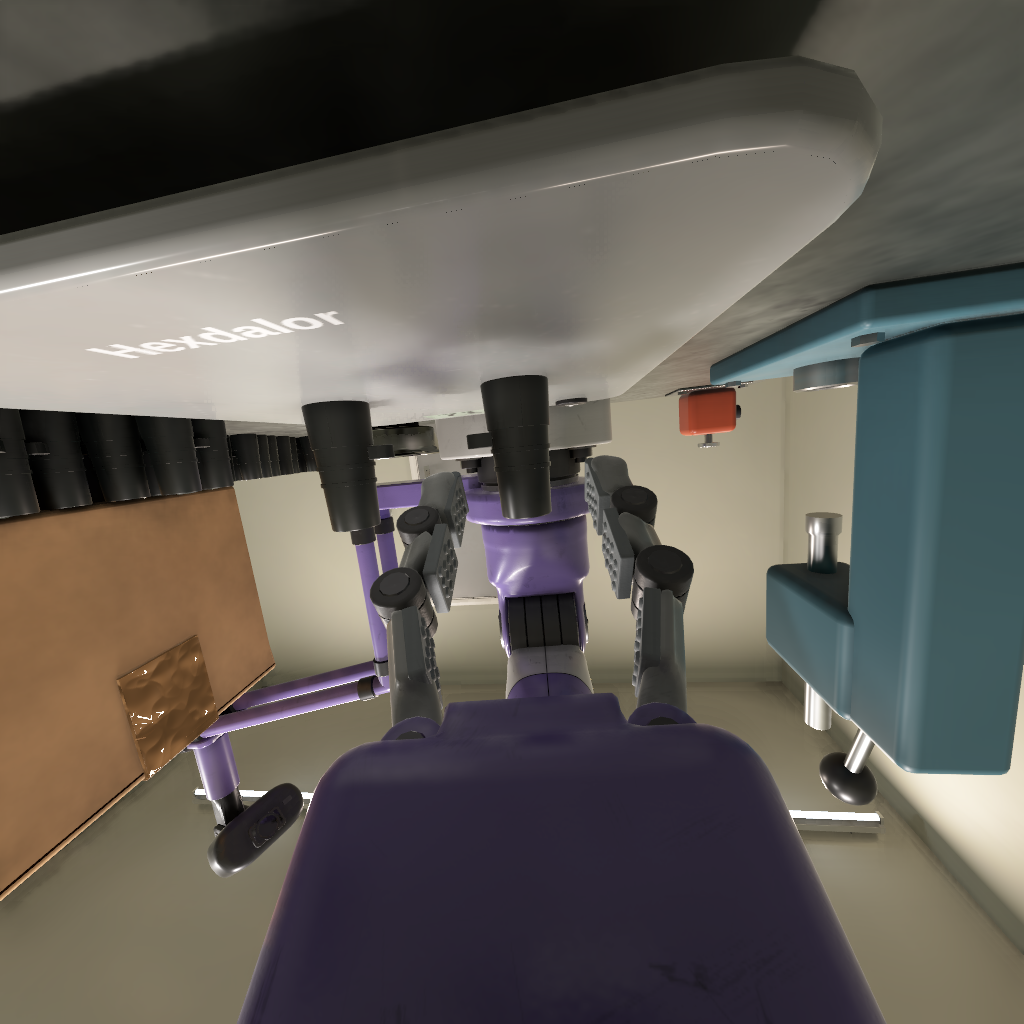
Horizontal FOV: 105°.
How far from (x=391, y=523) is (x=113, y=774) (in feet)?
0.88

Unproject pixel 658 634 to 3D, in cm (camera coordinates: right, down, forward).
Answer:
(2.9, 2.5, 7.8)

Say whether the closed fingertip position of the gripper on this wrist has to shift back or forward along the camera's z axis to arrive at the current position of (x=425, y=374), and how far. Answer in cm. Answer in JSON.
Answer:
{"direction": "back", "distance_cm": 2.3}

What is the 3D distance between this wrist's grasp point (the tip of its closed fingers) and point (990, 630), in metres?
0.18

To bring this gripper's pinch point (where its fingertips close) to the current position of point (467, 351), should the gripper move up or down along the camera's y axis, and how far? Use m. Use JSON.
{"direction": "up", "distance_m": 0.034}

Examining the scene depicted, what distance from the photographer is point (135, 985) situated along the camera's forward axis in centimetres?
152.1

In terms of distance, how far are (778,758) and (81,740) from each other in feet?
9.75

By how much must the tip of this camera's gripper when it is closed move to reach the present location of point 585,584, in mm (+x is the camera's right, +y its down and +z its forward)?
(550, 549, 2818)

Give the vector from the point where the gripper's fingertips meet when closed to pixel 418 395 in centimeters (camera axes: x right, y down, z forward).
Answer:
(-3.9, -4.1, 1.4)

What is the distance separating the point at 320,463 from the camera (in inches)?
5.60

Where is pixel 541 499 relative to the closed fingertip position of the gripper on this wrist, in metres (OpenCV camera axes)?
(0.006, -0.002, 0.005)

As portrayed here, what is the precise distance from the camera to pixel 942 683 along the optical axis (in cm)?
15.0

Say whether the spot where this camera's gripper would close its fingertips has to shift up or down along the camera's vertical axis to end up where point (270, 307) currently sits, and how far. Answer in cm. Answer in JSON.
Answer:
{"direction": "up", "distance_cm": 2.5}

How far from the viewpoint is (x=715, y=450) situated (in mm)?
2651

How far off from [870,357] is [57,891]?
11.527ft

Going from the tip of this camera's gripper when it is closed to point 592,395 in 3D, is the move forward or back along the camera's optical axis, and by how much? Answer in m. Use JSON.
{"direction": "forward", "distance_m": 0.079}

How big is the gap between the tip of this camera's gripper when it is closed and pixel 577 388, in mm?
72

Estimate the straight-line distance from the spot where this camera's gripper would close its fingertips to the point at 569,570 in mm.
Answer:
207

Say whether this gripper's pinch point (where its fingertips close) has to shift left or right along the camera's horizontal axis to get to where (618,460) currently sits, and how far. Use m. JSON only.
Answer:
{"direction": "right", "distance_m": 0.030}

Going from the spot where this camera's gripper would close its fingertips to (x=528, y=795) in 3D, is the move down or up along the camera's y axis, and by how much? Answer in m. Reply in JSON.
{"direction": "down", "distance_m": 0.037}
